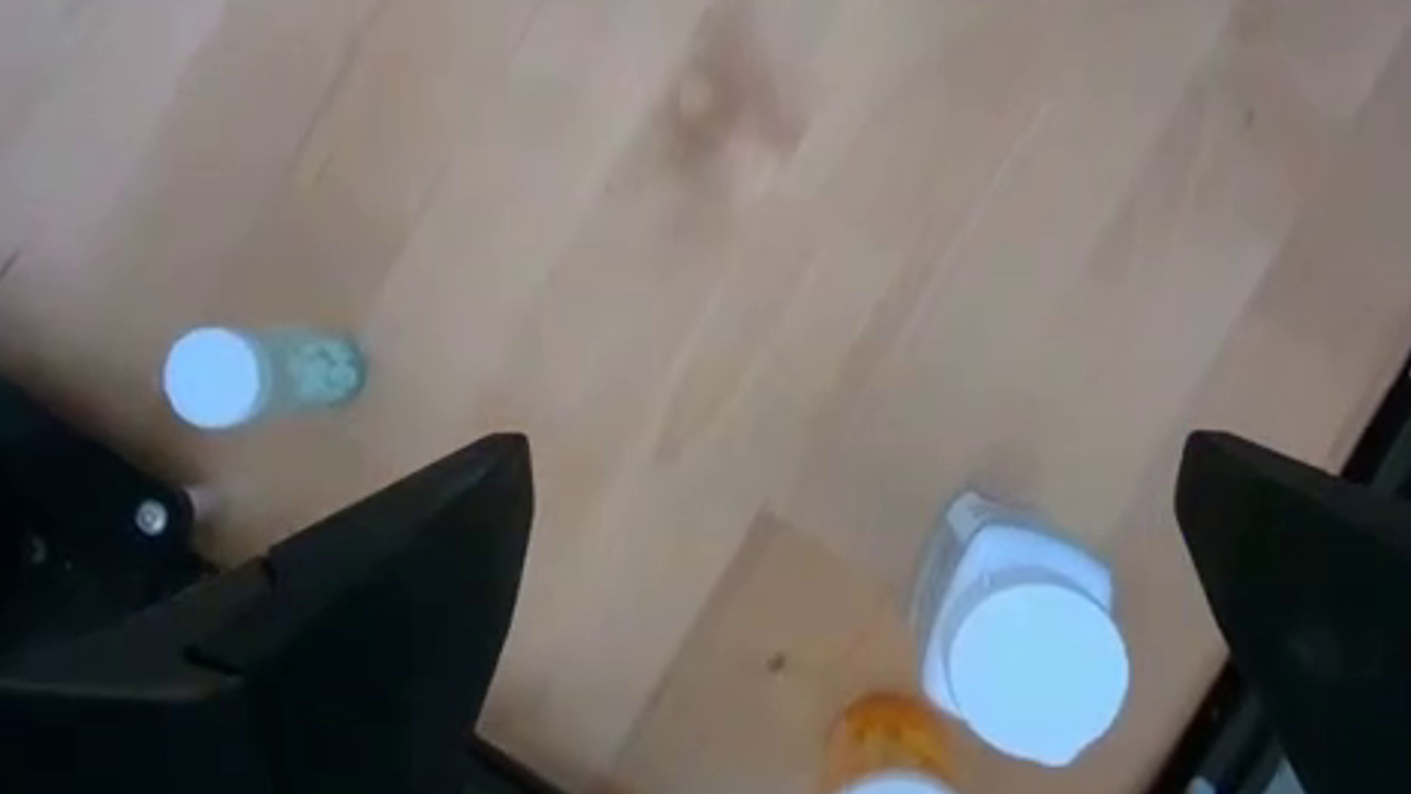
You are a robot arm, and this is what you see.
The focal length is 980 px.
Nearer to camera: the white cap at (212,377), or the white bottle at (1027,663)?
The white bottle.
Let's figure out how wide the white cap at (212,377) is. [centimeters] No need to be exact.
Around 3cm.
